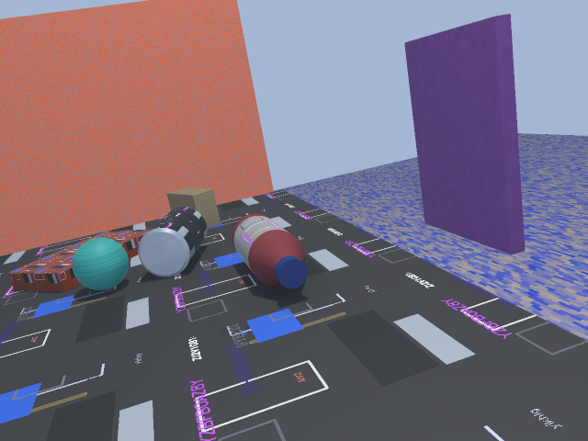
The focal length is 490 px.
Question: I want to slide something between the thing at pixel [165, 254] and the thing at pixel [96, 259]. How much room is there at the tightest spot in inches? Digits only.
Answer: 0.6

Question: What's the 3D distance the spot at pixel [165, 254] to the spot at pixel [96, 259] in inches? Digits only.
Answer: 3.2

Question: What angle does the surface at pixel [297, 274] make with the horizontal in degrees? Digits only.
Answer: 90

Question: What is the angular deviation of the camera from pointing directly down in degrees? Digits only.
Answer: 75

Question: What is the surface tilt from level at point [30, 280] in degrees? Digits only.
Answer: 90

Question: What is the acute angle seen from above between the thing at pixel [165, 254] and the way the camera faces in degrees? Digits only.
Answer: 4

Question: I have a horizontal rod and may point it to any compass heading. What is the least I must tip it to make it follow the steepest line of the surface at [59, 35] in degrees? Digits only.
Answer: 90

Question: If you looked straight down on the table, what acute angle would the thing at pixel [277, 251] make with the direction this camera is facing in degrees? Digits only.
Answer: 15

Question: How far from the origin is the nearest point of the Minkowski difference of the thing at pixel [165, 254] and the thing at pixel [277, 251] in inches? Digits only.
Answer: 2.1

